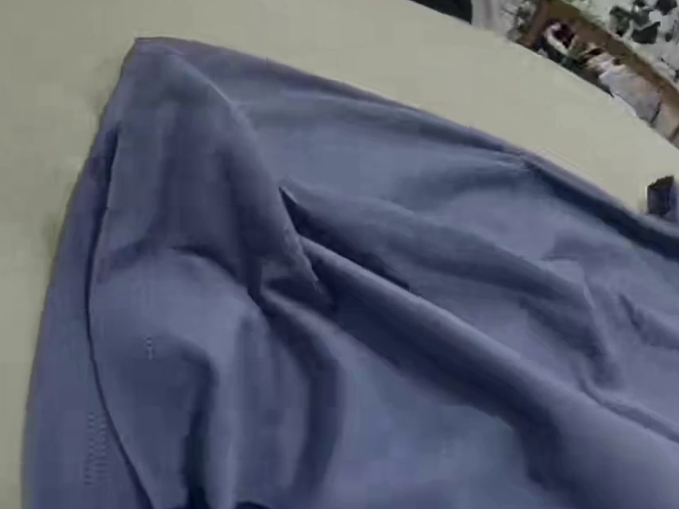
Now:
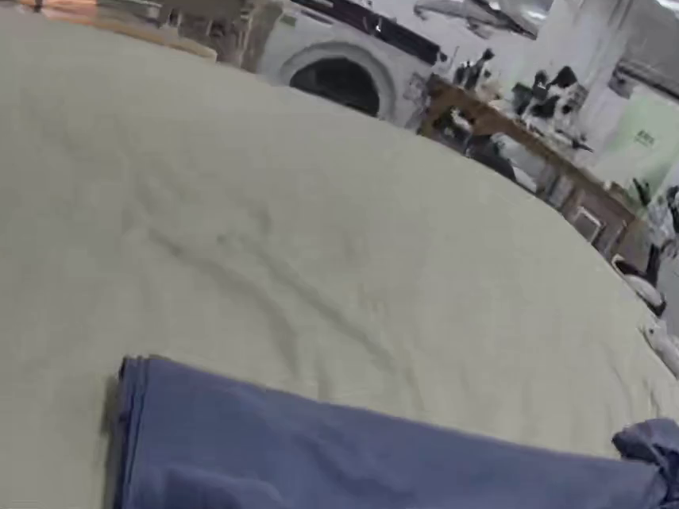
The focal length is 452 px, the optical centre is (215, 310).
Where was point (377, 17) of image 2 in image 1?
out of view
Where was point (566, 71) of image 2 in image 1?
out of view
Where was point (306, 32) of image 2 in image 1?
out of view
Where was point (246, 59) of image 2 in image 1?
out of view
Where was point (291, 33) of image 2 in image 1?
out of view
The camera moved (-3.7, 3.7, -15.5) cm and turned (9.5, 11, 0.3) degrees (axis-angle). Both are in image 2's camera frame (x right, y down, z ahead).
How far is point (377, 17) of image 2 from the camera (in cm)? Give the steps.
Match in image 1: out of view, so can't triangulate
Depth ≈ 126.4 cm
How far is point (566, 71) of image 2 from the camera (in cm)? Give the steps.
Match in image 1: out of view, so can't triangulate
Depth ≈ 314.1 cm
